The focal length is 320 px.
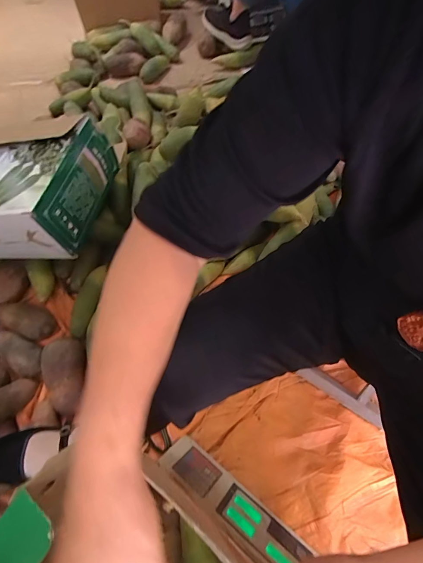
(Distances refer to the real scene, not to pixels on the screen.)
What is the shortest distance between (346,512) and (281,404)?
0.227 metres

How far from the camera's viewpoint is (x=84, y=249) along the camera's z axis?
2.838 ft

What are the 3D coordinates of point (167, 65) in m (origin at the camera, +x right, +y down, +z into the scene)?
(-0.172, -0.854, 1.373)

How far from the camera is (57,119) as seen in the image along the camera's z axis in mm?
1143

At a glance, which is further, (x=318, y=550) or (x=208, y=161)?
(x=318, y=550)

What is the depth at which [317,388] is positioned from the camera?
0.675 metres

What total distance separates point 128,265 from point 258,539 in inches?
20.96

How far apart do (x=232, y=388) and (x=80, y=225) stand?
0.504 m

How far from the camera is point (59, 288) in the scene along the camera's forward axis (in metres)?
0.849

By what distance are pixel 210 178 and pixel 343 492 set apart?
0.626 metres

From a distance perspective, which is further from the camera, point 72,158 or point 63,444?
point 72,158

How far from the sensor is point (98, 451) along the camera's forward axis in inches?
7.64

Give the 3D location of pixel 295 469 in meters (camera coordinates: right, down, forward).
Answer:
(0.167, 0.374, 0.592)

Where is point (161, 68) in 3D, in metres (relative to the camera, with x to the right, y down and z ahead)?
(-0.193, -0.836, 1.364)

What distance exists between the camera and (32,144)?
0.705 metres

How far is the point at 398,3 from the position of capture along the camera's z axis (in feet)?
0.514

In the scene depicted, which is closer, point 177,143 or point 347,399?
point 347,399

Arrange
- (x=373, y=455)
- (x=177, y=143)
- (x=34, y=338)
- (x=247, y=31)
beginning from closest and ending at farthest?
(x=373, y=455) → (x=34, y=338) → (x=177, y=143) → (x=247, y=31)

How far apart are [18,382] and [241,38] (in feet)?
4.739

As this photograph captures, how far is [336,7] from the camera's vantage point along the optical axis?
0.587 feet

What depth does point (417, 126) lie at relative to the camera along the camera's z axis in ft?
0.608

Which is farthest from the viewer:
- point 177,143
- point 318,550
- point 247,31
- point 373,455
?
point 247,31

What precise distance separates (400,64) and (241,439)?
0.640 m
